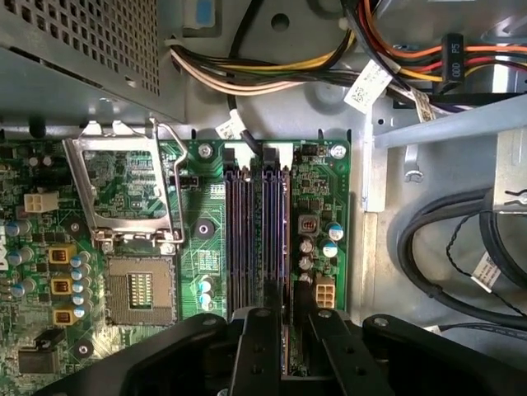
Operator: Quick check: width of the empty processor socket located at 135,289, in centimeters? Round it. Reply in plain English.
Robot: The breadth of the empty processor socket located at 135,289 is about 4cm.
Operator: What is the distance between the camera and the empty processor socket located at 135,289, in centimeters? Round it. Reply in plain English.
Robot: The empty processor socket located at 135,289 is at a depth of 19cm.
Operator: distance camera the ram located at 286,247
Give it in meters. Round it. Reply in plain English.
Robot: The ram located at 286,247 has a depth from the camera of 0.17m.
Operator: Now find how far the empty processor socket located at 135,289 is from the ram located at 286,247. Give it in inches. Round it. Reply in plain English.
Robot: In the real scene, the ram located at 286,247 and the empty processor socket located at 135,289 are separated by 4in, point to point.
